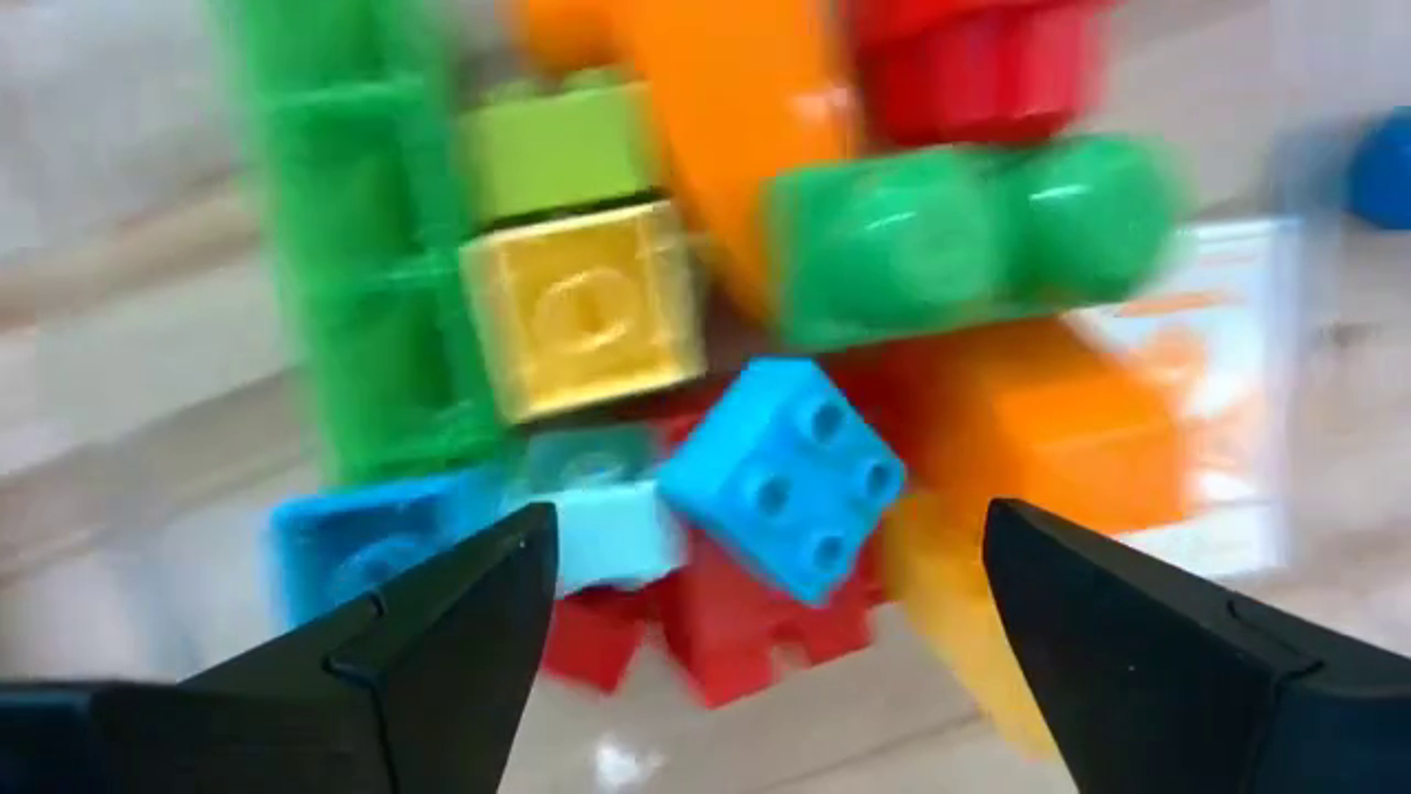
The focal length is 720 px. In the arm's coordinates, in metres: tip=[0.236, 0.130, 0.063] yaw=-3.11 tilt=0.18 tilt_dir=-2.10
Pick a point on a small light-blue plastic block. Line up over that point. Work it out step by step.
Small light-blue plastic block: at (785, 477)
Going straight down, the gripper lands at: (764, 502)
Gap right in the picture ≈ 0.004 m
Gap up in the picture ≈ 0.003 m
Picture right, in the arm's axes = (cos(yaw), sin(yaw)) = (cos(-3.11), sin(-3.11)) = (-1.000, -0.032)
Picture up, in the arm's axes = (-sin(yaw), cos(yaw)) = (0.032, -1.000)
Move = gap right × picture right + gap up × picture up = 0.004 × (-1.000, -0.032) + 0.003 × (0.032, -1.000) = (-0.004, -0.003) m
Goal = tip + move = (0.236, 0.130) + (-0.004, -0.003) = (0.232, 0.127) m
Length of the move = √((-0.004)² + (-0.003)²) = 0.005 m
Lined up before the move (within 0.02 m)? 0.005 < 0.02, so yes
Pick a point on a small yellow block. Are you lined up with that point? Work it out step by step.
Small yellow block: at (580, 279)
Going straight down, the gripper lands at: (764, 502)
Gap right in the picture ≈ -0.031 m
Gap up in the picture ≈ 0.037 m
Picture right, in the arm's axes = (cos(yaw), sin(yaw)) = (cos(-3.11), sin(-3.11)) = (-1.000, -0.032)
Picture up, in the arm's axes = (-sin(yaw), cos(yaw)) = (0.032, -1.000)
Move = gap right × picture right + gap up × picture up = -0.031 × (-1.000, -0.032) + 0.037 × (0.032, -1.000) = (0.032, -0.036) m
Goal = tip + move = (0.236, 0.130) + (0.032, -0.036) = (0.268, 0.094) m
Length of the move = √(0.032² + (-0.036)²) = 0.048 m
Lined up (within 0.02 m)? 0.048 ≥ 0.02, so no
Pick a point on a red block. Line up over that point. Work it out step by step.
Red block: at (977, 69)
Going straight down, the gripper lands at: (764, 502)
Gap right in the picture ≈ 0.036 m
Gap up in the picture ≈ 0.071 m
Picture right, in the arm's axes = (cos(yaw), sin(yaw)) = (cos(-3.11), sin(-3.11)) = (-1.000, -0.032)
Picture up, in the arm's axes = (-sin(yaw), cos(yaw)) = (0.032, -1.000)
Move = gap right × picture right + gap up × picture up = 0.036 × (-1.000, -0.032) + 0.071 × (0.032, -1.000) = (-0.034, -0.072) m
Goal = tip + move = (0.236, 0.130) + (-0.034, -0.072) = (0.202, 0.058) m
Length of the move = √((-0.034)² + (-0.072)²) = 0.080 m
Lined up before the move (within 0.02 m)? 0.080 ≥ 0.02, so no
